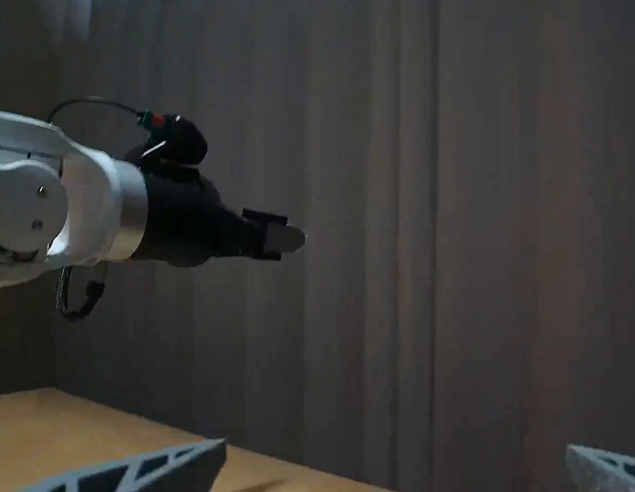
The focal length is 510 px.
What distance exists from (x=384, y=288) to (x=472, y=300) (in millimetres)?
206

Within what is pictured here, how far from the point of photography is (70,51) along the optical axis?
7.058 ft

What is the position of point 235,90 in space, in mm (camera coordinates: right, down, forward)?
(-235, -438, 1471)

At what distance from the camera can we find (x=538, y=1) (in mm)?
963

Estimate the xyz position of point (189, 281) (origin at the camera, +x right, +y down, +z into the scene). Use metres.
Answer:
(-0.391, 0.101, 1.558)

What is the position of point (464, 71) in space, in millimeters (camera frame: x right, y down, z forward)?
(303, -377, 1057)

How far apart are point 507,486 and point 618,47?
894 mm

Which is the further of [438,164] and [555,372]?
[438,164]

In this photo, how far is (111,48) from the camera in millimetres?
1942

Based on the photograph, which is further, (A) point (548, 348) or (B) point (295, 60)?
(B) point (295, 60)

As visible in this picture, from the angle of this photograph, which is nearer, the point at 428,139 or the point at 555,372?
the point at 555,372

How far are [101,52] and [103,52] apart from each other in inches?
0.87

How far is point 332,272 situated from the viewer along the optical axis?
1.223m

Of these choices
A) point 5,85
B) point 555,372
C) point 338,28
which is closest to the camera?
point 555,372

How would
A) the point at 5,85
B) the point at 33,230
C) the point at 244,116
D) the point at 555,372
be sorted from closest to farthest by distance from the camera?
the point at 33,230 < the point at 555,372 < the point at 244,116 < the point at 5,85

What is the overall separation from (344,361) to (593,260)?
2.002 ft

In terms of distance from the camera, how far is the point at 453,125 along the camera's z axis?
1.065 meters

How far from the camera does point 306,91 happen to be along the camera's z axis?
1.306 m

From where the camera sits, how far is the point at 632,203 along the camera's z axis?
0.840 metres

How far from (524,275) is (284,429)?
75.5cm

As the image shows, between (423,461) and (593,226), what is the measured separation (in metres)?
0.615

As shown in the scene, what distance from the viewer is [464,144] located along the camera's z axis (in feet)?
3.438

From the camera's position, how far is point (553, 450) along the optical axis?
0.898 meters
